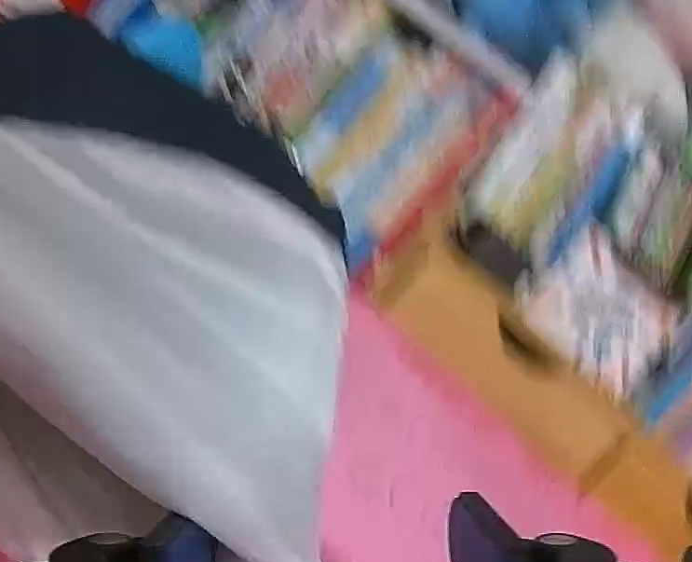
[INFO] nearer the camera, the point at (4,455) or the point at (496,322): the point at (4,455)
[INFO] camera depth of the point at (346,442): 14.2 in
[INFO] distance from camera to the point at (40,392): 5.3 in
